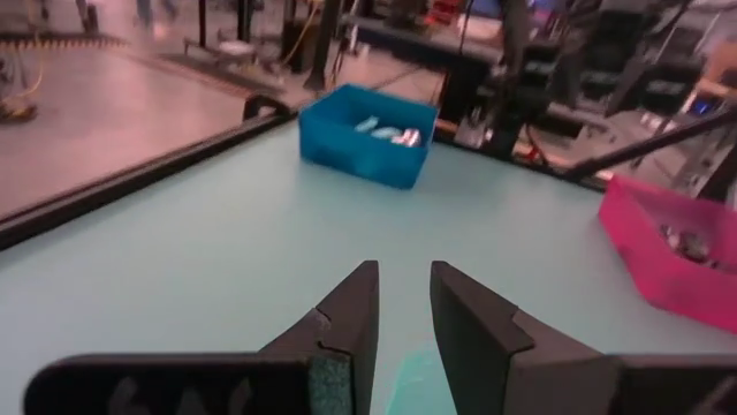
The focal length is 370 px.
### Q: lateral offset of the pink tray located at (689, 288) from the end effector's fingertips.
Right 323 millimetres

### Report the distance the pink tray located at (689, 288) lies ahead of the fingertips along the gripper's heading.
243 millimetres

